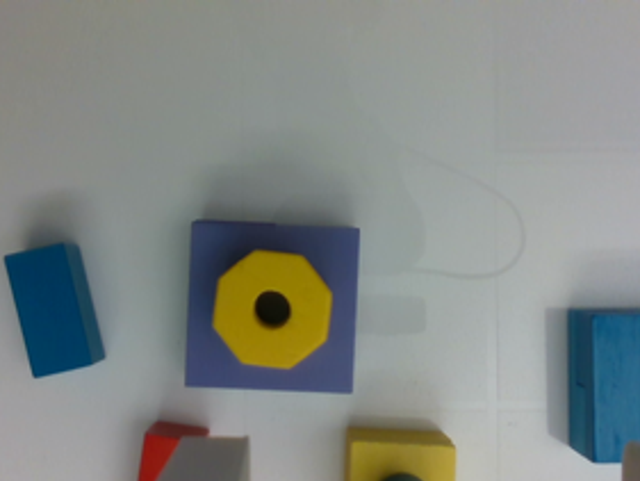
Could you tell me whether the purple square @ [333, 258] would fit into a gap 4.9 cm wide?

No

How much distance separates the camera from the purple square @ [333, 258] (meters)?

0.331 m

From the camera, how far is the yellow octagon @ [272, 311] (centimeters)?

32.1 cm

